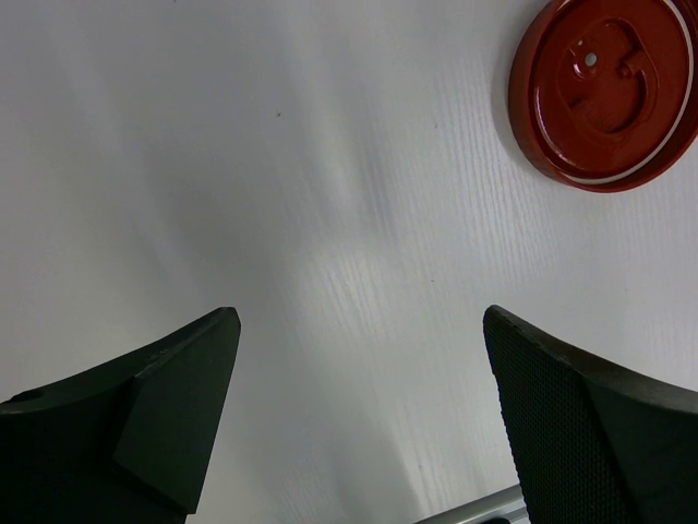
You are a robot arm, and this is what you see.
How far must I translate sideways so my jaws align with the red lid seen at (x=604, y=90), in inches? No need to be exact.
right: 6 in
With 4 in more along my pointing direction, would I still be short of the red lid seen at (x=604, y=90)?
yes
